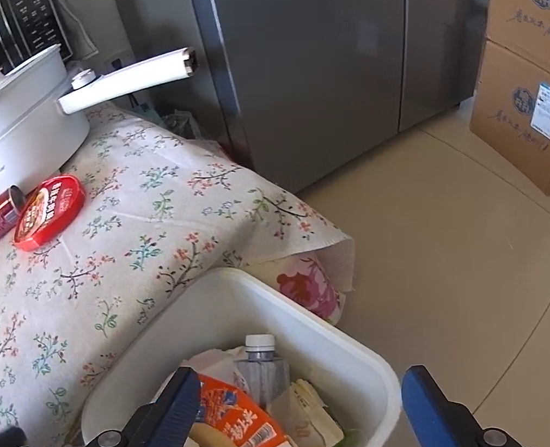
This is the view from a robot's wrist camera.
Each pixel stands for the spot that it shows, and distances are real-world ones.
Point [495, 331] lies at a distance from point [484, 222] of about 26.2 cm.
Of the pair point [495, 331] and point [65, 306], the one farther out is point [495, 331].
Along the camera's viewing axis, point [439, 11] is 62.2 cm out.
